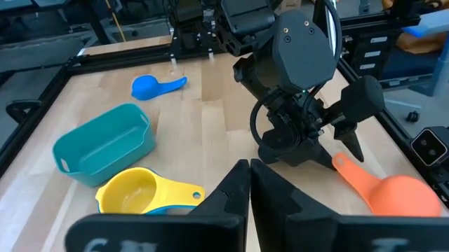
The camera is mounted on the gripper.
Prompt: To set a cup down right next to the yellow cup @ (137, 192), which side of the image should it go on, right or left?
Response: left

Prompt: A stop to keep the yellow cup @ (137, 192) from being shoved away by the gripper should go on which side of the yellow cup @ (137, 192), right or left, in the camera's view?
Response: left

